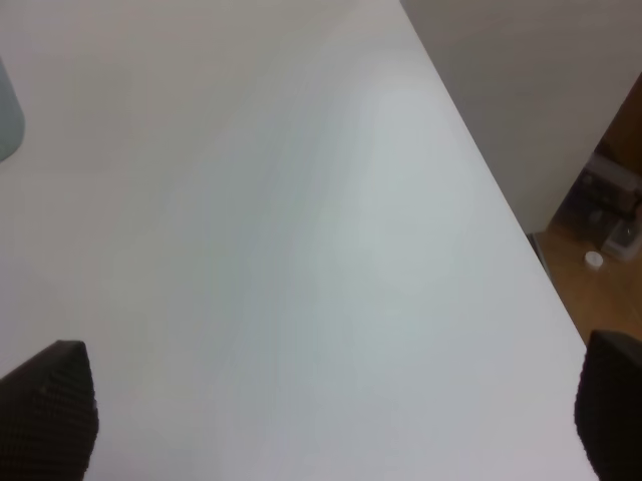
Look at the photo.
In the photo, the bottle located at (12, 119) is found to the left of the gripper.
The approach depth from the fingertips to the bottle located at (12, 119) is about 359mm.
